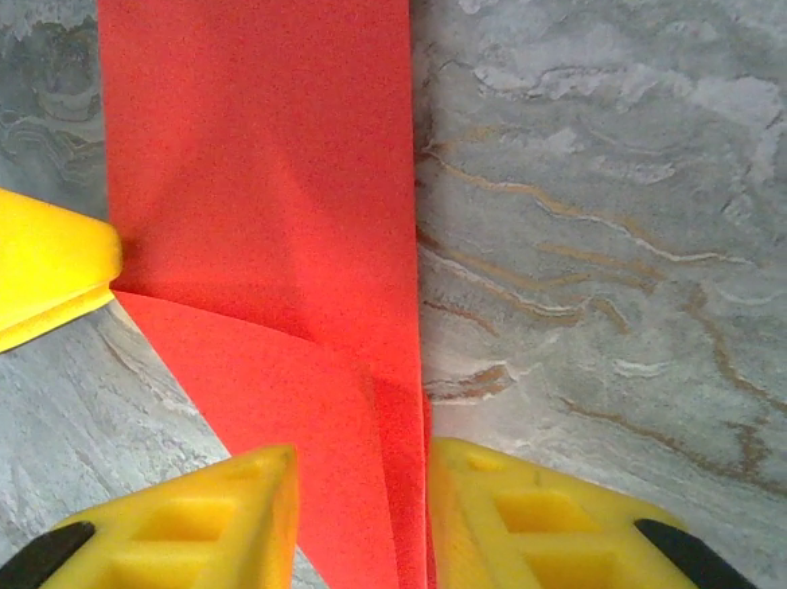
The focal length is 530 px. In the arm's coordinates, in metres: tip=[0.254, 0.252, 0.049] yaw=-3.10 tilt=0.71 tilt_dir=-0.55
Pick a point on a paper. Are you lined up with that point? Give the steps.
Paper: at (256, 59)
Spot straight below the gripper: (445, 415)
Offset right in the image: about -0.044 m
Offset up in the image: about 0.085 m
Image right, in the arm's axes = (cos(yaw), sin(yaw)) = (cos(-3.10), sin(-3.10)) = (-0.999, -0.042)
Image up, in the arm's axes = (-sin(yaw), cos(yaw)) = (0.042, -0.999)
Move = offset right * image right + offset up * image up = -0.044 * (-0.999, -0.042) + 0.085 * (0.042, -0.999) = (0.048, -0.083) m
New position = tip + move = (0.254, 0.252) + (0.048, -0.083) = (0.302, 0.169) m
Length of the move = sqrt(0.048^2 + (-0.083)^2) = 0.096 m
Lined up (within 0.02 m)? 0.096 >= 0.02, so no
